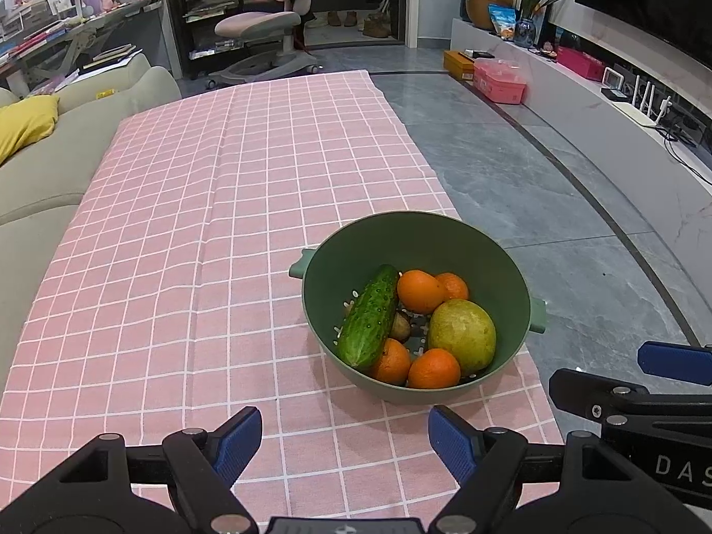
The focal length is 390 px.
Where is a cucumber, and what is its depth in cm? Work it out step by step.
Location: (367, 328)
Endpoints: (352, 308), (391, 325)
Apparent size = sqrt((391 - 352)^2 + (325 - 308)^2) = 43 px
Actual size ≈ 3.5 cm
Distance = focal length * actual size / apparent size = 390 * 3.5 / 43 = 31.7 cm
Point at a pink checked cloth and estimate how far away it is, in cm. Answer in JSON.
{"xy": [167, 318], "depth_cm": 39.9}
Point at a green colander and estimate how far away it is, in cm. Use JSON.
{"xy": [407, 239], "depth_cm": 38.4}
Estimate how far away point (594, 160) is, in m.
1.289
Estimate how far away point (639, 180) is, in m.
1.068
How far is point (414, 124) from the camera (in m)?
1.459
